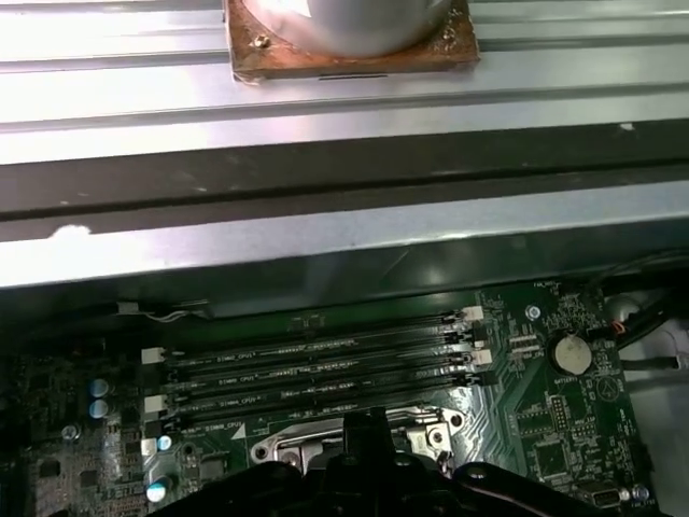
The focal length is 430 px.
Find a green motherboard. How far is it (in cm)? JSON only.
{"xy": [496, 376], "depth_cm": 21.5}
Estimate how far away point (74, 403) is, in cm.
19.1
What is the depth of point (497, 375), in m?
0.22
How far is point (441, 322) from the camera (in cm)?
21.5
